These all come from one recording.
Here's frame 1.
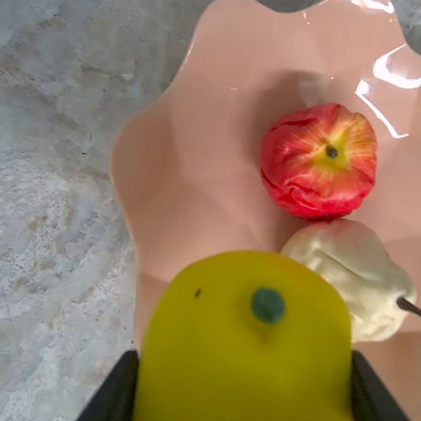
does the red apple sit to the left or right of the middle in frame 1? right
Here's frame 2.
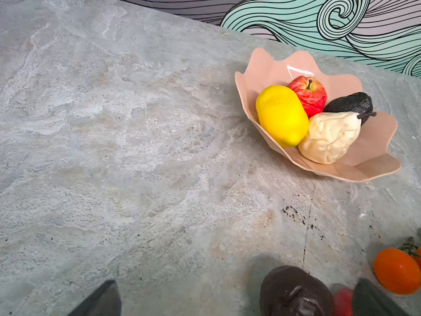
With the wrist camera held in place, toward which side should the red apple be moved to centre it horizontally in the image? left
